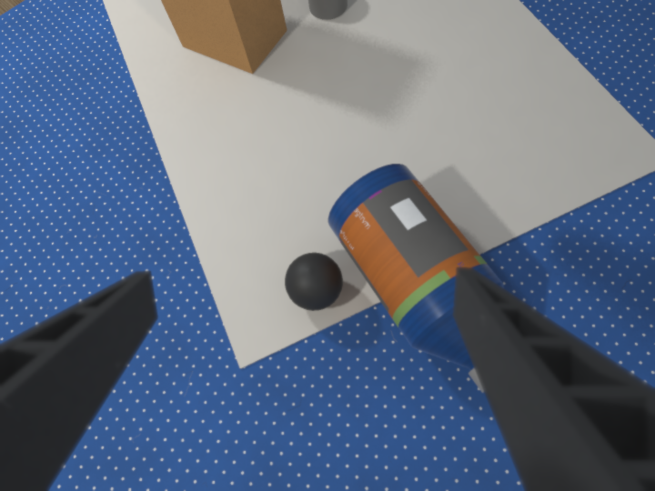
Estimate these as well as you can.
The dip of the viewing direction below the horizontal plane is 65°.
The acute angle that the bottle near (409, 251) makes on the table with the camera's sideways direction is 59°.
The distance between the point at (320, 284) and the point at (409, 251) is 64 mm.
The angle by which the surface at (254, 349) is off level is 0°.
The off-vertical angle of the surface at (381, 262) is 43°.
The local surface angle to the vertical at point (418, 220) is 79°.
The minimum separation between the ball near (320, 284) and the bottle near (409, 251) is 10 mm.
